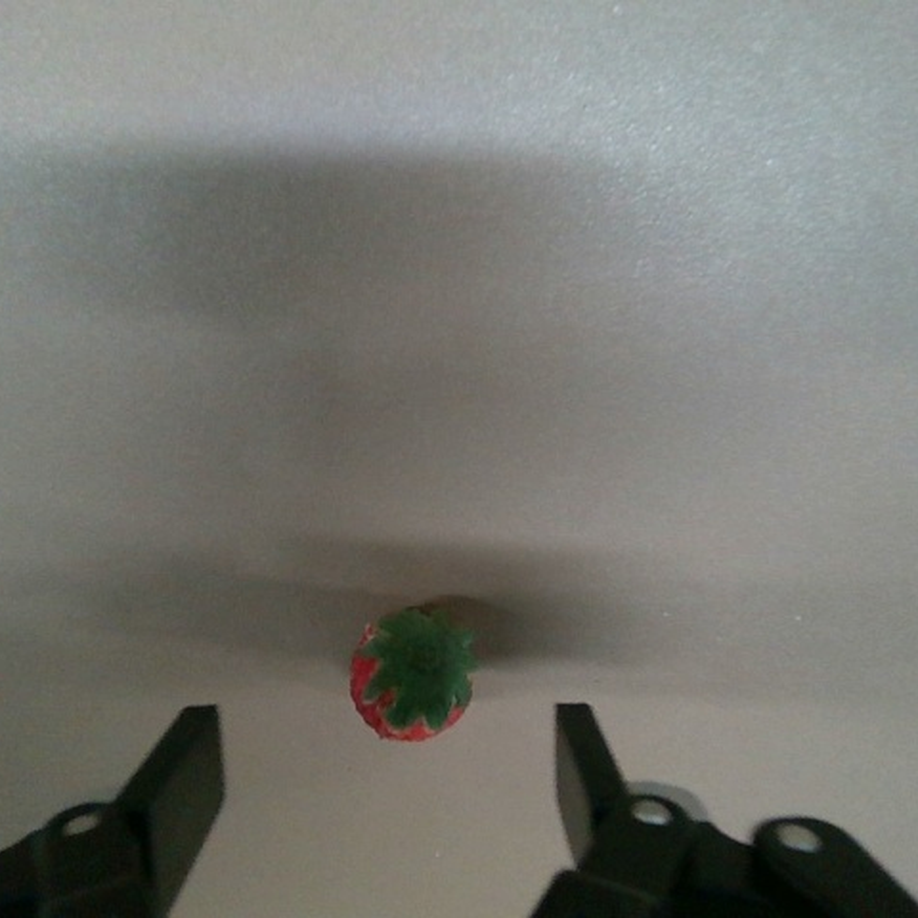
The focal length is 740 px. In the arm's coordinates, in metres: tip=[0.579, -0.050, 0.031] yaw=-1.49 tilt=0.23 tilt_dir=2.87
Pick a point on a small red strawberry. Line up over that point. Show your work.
Small red strawberry: at (414, 660)
Where the gripper would land: (394, 701)
Error right in the picture: about 0.004 m
Error up in the picture: about 0.008 m
Picture right, in the arm's axes = (cos(yaw), sin(yaw)) = (cos(-1.49), sin(-1.49)) = (0.081, -0.997)
Picture up, in the arm's axes = (-sin(yaw), cos(yaw)) = (0.997, 0.081)
Move = error right * picture right + error up * picture up = 0.004 * (0.081, -0.997) + 0.008 * (0.997, 0.081) = (0.008, -0.003) m
New position = tip + move = (0.579, -0.050) + (0.008, -0.003) = (0.587, -0.053) m
Distance to move = sqrt(0.008^2 + (-0.003)^2) = 0.009 m
Lined up already (within 0.02 m)? 0.009 < 0.02, so yes
